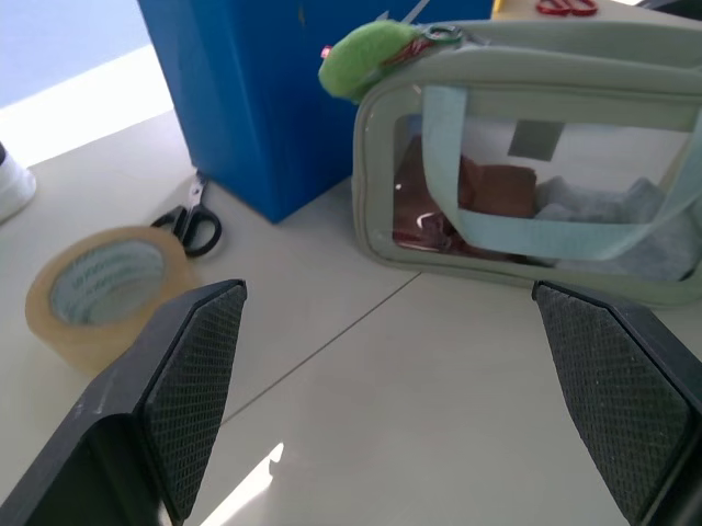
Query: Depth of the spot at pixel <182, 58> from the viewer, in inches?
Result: Around 12.3in.
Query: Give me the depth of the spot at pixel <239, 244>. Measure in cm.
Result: Estimated at 36.8cm.
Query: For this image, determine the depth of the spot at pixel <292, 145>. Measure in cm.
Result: That's 34.6cm.
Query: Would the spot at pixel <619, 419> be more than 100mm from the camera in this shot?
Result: Nope
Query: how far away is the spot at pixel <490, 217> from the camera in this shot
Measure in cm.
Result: Looks like 27.9cm.
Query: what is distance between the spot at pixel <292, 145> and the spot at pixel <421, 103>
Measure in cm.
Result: ~12.8cm
